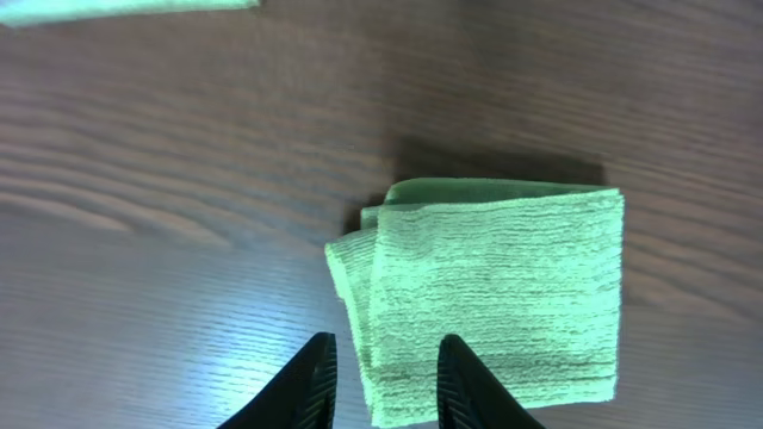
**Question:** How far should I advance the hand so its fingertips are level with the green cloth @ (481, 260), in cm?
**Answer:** 10.9 centimetres

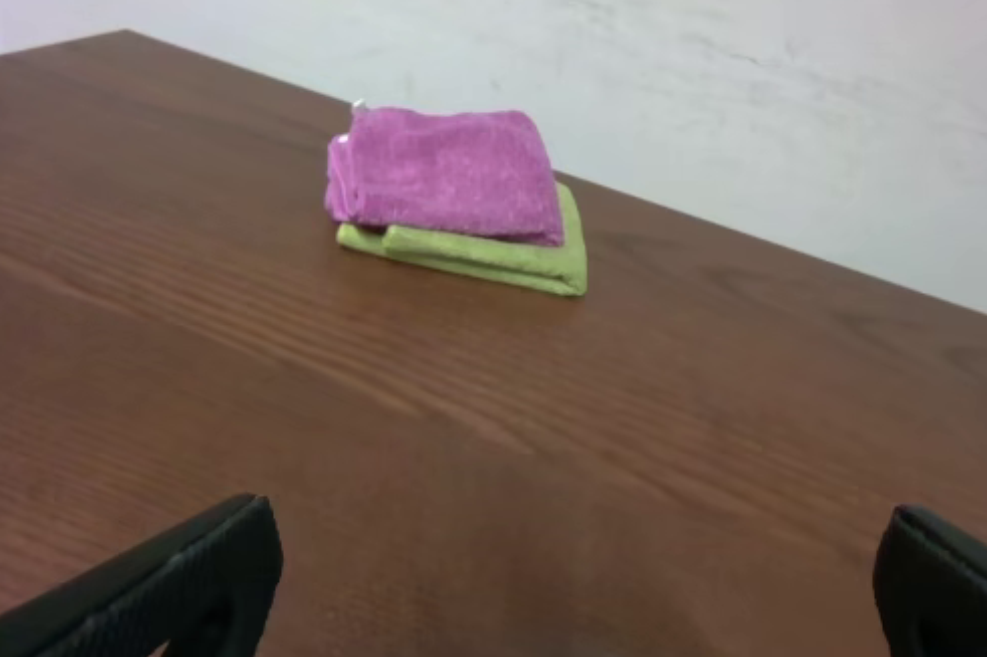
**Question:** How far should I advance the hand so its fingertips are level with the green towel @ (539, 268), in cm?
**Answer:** 33.5 centimetres

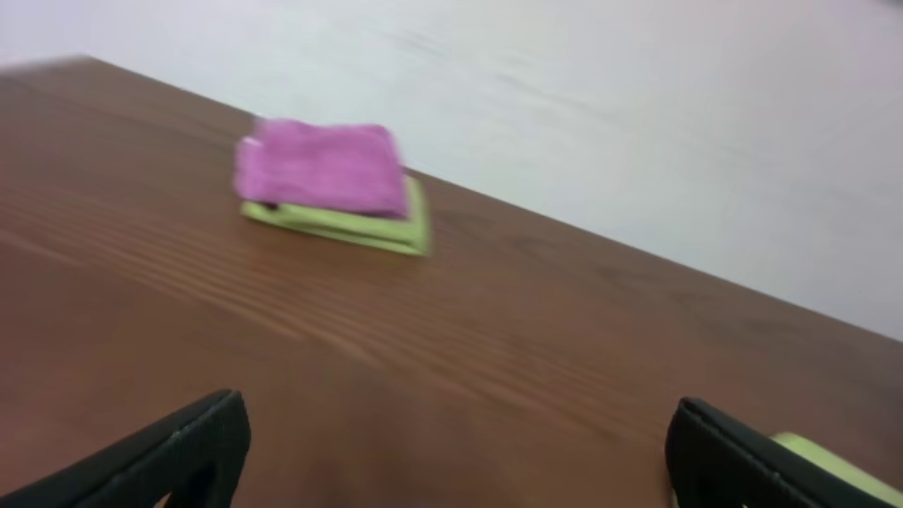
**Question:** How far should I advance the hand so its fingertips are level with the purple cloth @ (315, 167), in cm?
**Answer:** 35.2 centimetres

